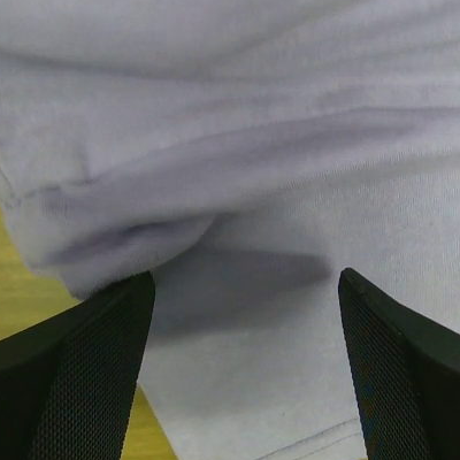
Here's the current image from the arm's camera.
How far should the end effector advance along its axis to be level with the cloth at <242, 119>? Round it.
0.03 m
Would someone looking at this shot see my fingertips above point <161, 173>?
no
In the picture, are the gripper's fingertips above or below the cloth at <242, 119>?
below
